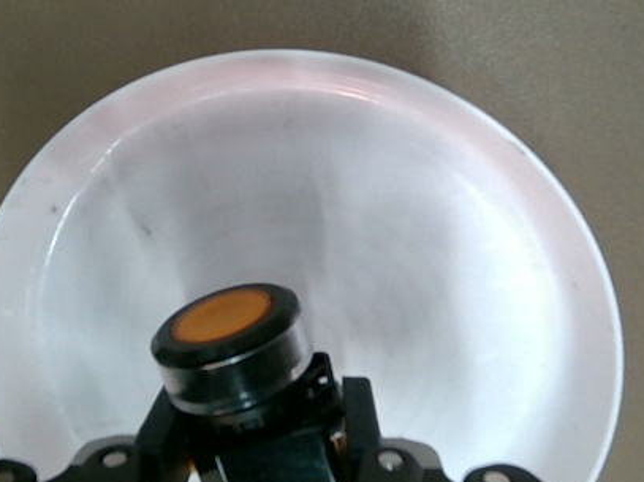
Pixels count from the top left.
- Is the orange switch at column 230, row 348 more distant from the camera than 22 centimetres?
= Nope
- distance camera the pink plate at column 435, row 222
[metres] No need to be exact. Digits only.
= 0.18
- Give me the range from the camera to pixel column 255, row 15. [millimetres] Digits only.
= 166
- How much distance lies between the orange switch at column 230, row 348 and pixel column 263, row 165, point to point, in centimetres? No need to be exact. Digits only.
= 6
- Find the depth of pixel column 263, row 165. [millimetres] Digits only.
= 174
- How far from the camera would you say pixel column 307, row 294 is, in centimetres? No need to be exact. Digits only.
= 19
